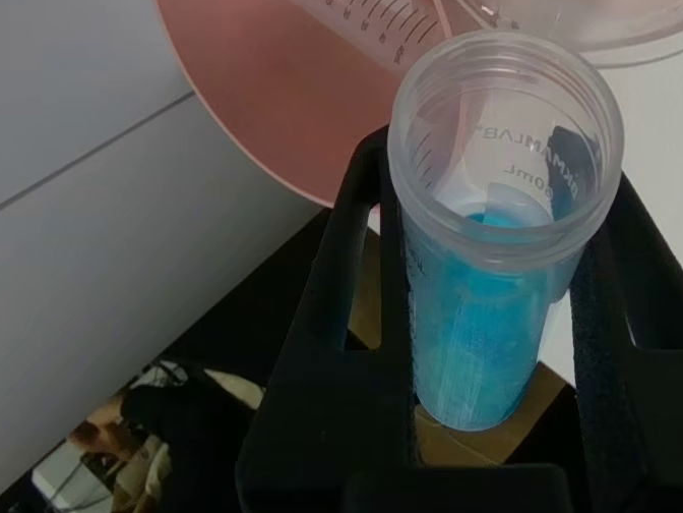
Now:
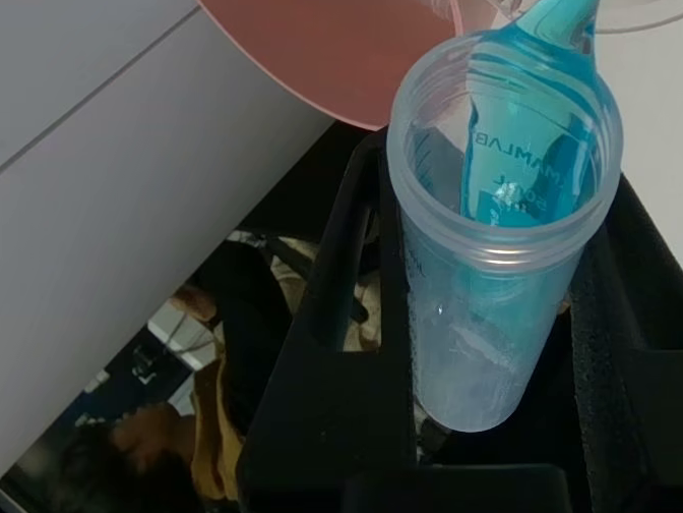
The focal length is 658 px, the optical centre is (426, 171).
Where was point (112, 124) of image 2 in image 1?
[63, 212]
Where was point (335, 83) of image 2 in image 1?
[316, 167]
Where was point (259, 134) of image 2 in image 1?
[207, 246]
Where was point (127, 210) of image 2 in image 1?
[59, 310]
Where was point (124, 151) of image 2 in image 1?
[70, 243]
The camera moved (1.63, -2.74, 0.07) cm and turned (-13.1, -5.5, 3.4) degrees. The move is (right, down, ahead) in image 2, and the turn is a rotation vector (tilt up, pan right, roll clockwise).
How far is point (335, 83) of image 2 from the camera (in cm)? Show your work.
In image 1: (316, 167)
Lens distortion: small
Corrected for the turn = (316, 167) rotated by (13.1, 5.5, -3.4) degrees = (374, 19)
Disparity in y = 19 - 83 = -64 px
Pixels from centre = 19 - 171 = -152 px
Depth = (focal length × move down - pixels from centre × move ahead) / disparity = (658 × (-2.74) - (-152) × 0.07) / (-64) = (-1802.92 - (-10.64)) / (-64) = -1792.28 / (-64) = 28.0 cm
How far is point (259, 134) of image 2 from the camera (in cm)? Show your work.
In image 1: (207, 246)
Lens distortion: small
Corrected for the turn = (207, 246) rotated by (13.1, 5.5, -3.4) degrees = (276, 106)
Disparity in y = 106 - 134 = -28 px
Pixels from centre = 106 - 171 = -65 px
Depth = (focal length × move down - pixels from centre × move ahead) / disparity = (658 × (-2.74) - (-65) × 0.07) / (-28) = (-1802.92 - (-4.55)) / (-28) = -1798.37 / (-28) = 64.2 cm
